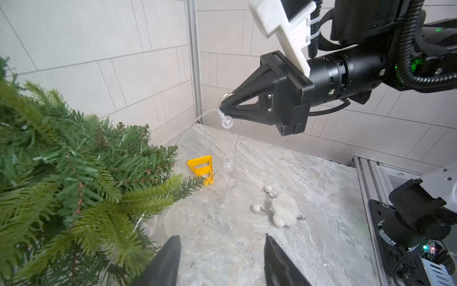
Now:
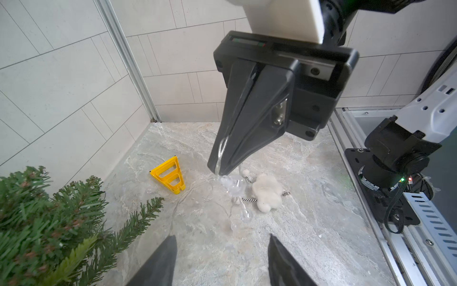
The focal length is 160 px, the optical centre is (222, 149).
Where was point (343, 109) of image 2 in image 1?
[378, 163]
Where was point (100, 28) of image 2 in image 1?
[183, 42]
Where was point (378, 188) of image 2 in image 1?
[394, 244]
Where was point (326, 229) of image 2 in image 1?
[332, 261]
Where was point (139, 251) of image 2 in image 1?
[166, 218]
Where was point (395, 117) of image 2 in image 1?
[421, 180]
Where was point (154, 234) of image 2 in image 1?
[180, 210]
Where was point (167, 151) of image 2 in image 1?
[204, 149]
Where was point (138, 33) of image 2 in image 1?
[209, 51]
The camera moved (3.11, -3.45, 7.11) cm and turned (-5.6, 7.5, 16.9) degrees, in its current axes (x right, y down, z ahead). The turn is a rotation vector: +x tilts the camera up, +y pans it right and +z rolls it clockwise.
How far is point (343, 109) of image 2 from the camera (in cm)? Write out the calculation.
Same point in image 1: (378, 163)
Lens distortion: small
With the camera's turn undone = (378, 163) rotated by (5.6, -7.5, -16.9) degrees = (338, 108)
Shift in x = 338 - 343 = -5 px, too small to triangulate
Depth by eye: about 61.4 cm
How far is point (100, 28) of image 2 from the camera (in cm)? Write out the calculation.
Same point in image 1: (183, 42)
Lens distortion: small, but non-square pixels can throw off triangulation
Depth by eye: about 49.6 cm
